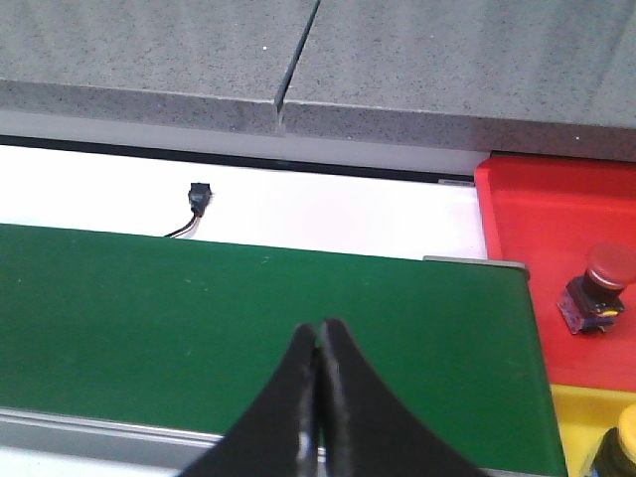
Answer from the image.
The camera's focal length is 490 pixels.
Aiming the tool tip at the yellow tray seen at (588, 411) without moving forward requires 19.1 cm right and 17.6 cm down.
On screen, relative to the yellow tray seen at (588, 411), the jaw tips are higher.
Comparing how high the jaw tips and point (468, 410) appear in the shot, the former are higher.
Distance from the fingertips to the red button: 33.2 cm.
